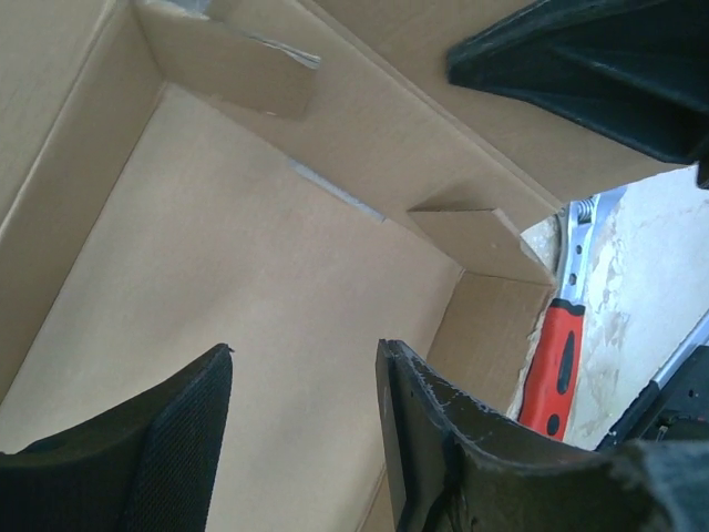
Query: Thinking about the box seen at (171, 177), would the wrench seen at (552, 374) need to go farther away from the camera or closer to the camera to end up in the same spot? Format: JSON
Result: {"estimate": "closer"}
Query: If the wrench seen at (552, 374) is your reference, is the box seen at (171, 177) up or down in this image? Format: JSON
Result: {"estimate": "up"}
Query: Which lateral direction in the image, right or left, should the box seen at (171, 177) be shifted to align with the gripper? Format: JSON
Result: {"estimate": "right"}
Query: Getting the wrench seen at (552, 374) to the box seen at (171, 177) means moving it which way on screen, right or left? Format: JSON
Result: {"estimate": "left"}
